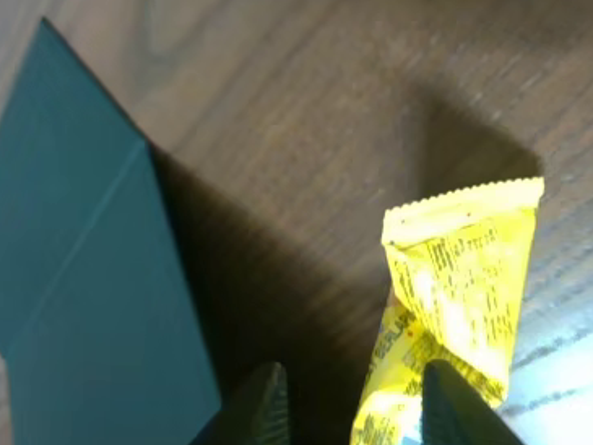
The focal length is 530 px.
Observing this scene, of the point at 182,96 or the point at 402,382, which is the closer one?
the point at 402,382

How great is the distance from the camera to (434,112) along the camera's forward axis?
0.166 metres

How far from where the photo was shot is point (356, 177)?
187 millimetres

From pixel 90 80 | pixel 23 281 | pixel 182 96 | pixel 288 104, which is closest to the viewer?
pixel 288 104

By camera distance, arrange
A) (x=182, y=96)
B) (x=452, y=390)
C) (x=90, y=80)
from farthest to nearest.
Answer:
(x=90, y=80) → (x=182, y=96) → (x=452, y=390)

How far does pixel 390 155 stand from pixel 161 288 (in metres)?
0.101

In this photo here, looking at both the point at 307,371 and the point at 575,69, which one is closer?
the point at 575,69

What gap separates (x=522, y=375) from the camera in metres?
0.175

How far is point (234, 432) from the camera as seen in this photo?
0.069 metres

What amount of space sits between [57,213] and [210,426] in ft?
0.770

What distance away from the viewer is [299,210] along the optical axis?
0.203 m

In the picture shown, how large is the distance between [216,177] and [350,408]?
109 mm

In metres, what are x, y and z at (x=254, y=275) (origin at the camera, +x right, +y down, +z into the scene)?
(-0.017, 0.022, 0.224)

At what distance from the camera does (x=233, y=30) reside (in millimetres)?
196

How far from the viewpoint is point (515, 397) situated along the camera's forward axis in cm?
17.8

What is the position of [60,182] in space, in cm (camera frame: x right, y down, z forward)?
(-11.4, -2.0, 26.9)

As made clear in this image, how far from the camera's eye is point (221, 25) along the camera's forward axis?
198 mm

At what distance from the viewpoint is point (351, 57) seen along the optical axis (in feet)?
0.574

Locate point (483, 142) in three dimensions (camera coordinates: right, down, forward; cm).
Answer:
(5.9, -2.5, 16.0)

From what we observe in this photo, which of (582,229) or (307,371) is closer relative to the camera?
(582,229)

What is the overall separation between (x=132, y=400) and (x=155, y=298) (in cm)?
4.3

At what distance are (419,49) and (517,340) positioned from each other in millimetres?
101

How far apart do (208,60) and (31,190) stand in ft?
0.445
